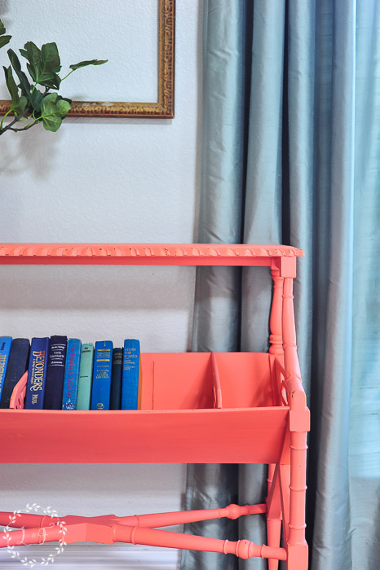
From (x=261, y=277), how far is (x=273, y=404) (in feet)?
1.02

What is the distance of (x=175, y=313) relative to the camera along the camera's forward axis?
4.25 ft

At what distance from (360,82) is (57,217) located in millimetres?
849

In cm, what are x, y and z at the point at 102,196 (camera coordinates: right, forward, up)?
(-23, 126, 24)

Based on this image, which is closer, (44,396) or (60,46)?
(44,396)

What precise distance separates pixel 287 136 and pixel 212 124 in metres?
0.20

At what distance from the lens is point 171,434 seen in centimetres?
94

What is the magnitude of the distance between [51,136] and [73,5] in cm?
33

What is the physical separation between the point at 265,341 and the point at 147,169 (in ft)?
1.79

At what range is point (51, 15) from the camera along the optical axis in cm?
121

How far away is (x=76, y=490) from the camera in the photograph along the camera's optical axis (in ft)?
4.33

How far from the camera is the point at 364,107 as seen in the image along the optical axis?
1.20 meters

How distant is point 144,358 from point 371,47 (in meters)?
0.95

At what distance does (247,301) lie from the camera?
3.89ft

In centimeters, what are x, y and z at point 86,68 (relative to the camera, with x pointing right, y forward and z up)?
(-27, 122, 56)

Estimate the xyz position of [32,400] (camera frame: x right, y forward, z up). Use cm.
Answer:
(-33, 100, -24)

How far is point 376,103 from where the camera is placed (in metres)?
1.18

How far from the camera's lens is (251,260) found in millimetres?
1097

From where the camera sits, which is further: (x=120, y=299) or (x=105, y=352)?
(x=120, y=299)

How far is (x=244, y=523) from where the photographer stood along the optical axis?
119cm
